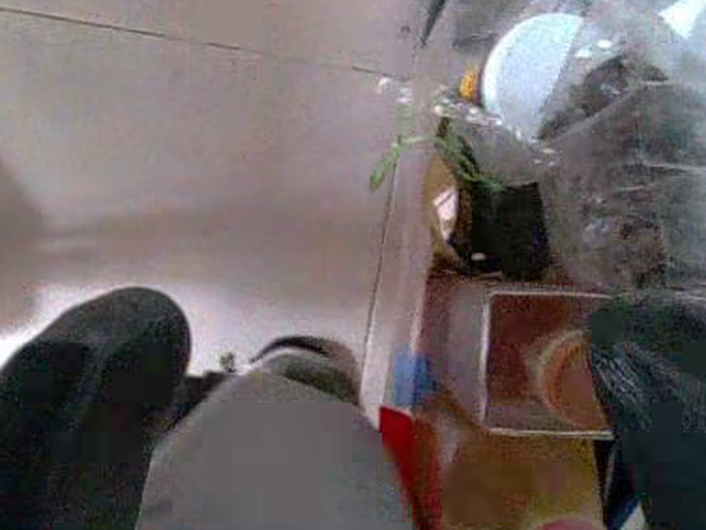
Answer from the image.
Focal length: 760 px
[request] Less than 30 cm between the lens and the point at <34, 102>? Reply YES or NO.
[reply] NO
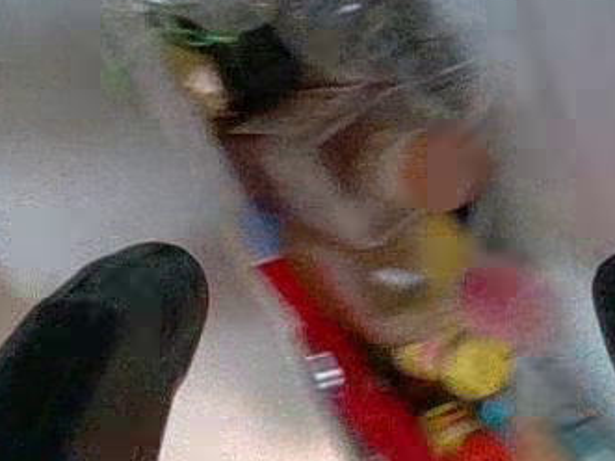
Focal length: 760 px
[request] Less than 16 cm between the lens and the point at <75, 443>? Reply YES or NO.
[reply] YES
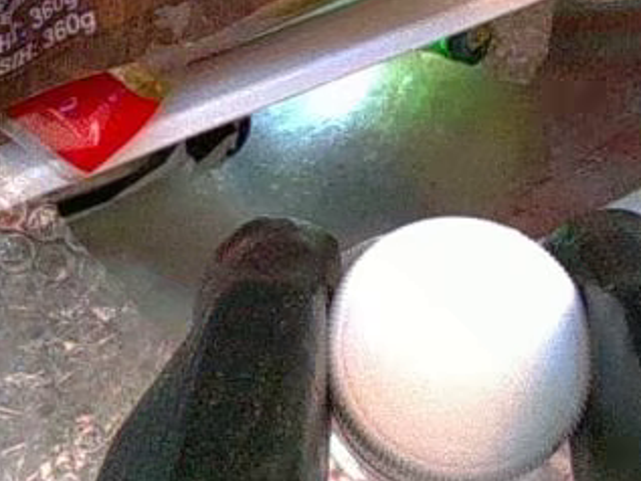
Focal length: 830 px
[request] Less than 30 cm between the lens and the point at <23, 233>? Reply YES or NO.
[reply] YES
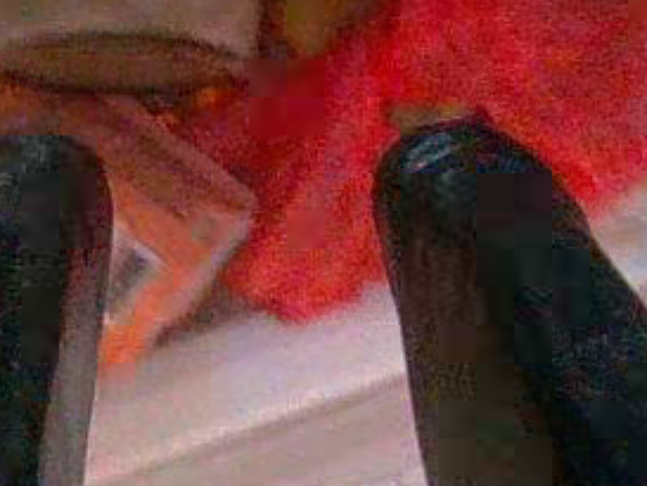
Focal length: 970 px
[request] Less than 20 cm between the lens and the point at <572, 202>? Reply YES or NO.
[reply] YES
